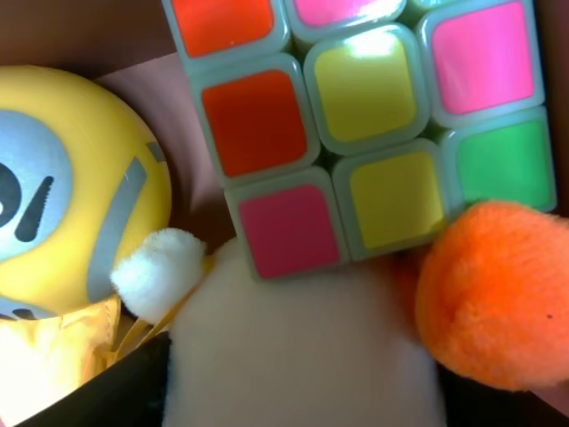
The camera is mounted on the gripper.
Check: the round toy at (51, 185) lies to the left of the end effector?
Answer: yes
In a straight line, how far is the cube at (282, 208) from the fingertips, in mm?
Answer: 46 millimetres.
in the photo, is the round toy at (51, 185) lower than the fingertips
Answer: No.
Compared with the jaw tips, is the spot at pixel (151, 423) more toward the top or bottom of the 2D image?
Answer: Bottom.
